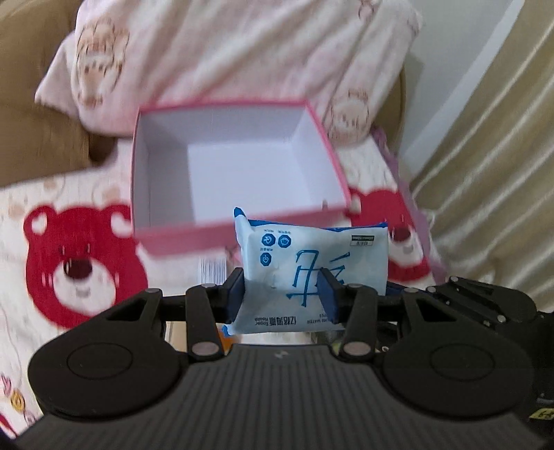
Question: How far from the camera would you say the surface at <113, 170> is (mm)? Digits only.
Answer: 369

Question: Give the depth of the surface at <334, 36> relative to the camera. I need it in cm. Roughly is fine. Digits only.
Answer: 35

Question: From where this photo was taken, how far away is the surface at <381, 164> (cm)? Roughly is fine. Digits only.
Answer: 54

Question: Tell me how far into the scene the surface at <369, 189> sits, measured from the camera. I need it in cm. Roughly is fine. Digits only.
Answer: 50

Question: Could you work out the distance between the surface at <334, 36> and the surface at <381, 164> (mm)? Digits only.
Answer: 298

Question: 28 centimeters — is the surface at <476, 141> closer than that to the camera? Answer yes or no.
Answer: no

